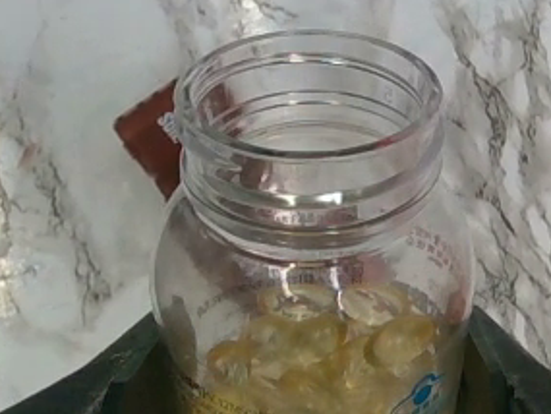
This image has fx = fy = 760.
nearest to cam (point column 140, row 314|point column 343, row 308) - Point column 343, row 308.
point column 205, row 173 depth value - 4 in.
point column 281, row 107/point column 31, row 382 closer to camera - Point column 281, row 107.
